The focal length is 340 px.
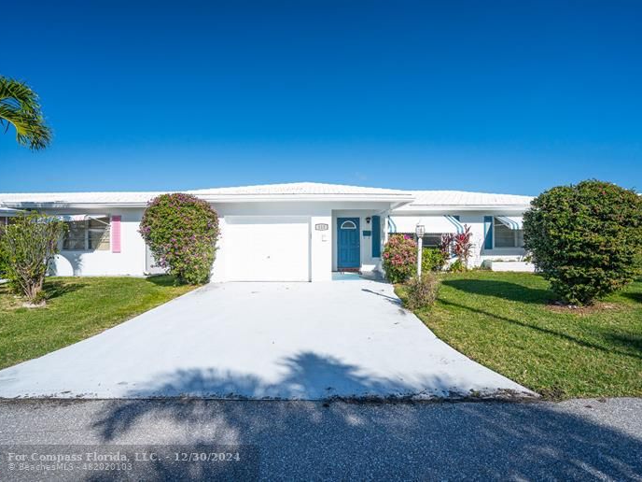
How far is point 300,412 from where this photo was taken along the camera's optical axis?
3947 mm

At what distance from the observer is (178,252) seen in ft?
39.7

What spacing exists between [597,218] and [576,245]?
34.3 inches

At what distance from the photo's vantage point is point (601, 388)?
14.3ft

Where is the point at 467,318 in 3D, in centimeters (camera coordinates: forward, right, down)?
(803, 352, 187)

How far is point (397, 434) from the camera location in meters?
3.47

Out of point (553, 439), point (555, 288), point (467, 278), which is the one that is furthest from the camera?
point (467, 278)

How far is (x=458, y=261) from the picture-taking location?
17.5m

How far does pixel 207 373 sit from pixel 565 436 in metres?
4.53

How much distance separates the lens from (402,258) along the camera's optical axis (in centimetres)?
1249

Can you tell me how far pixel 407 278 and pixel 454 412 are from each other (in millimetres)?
8902

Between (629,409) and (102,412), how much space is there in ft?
20.1

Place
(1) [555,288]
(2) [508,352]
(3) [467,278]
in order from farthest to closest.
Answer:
(3) [467,278] > (1) [555,288] > (2) [508,352]

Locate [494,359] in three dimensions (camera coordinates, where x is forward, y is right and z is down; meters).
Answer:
(5.45, 2.83, 1.93)

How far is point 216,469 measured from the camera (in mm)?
2994

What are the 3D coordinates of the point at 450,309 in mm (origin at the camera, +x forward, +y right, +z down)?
(9028, 3494, 1847)

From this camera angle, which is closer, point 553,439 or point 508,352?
point 553,439

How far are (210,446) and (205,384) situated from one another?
1503 mm

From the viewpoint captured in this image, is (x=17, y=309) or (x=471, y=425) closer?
(x=471, y=425)

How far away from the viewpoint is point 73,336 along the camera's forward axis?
7.02m

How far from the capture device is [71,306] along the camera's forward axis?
9.79 m

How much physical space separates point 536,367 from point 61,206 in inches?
740

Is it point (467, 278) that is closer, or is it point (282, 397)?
point (282, 397)
